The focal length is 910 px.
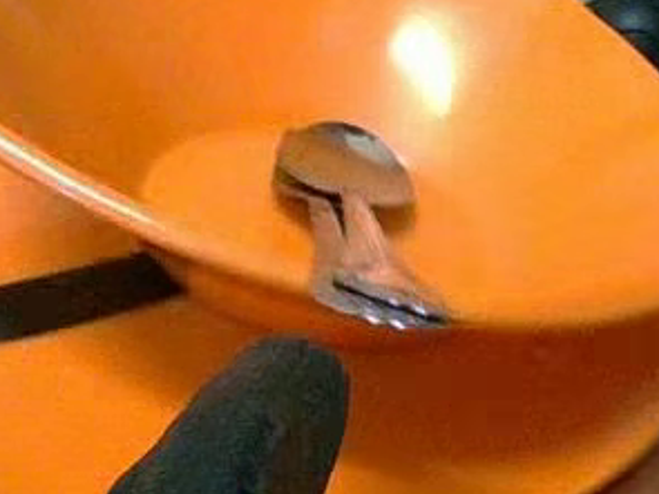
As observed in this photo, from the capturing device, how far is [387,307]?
0.438 ft

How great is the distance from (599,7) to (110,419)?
22.7 cm

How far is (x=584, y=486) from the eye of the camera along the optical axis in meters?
0.180

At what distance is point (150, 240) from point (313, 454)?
0.056m

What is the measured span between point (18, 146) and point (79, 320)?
2.74 inches

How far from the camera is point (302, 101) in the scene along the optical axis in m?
0.280

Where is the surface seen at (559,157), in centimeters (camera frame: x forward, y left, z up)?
(24.8, -6.5, 2.5)

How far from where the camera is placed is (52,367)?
188 mm

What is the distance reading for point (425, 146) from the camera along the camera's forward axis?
0.276 m

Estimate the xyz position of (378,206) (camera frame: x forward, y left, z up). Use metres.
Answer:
(0.246, -0.014, 0.011)

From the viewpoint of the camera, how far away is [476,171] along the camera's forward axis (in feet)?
0.866

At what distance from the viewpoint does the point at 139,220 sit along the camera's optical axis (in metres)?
0.135

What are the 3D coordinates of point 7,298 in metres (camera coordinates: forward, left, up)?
(0.202, 0.068, -0.011)

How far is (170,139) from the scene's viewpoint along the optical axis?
0.255 m

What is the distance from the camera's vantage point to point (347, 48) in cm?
28.4

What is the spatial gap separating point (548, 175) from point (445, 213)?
0.031m

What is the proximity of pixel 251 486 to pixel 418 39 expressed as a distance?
231 millimetres
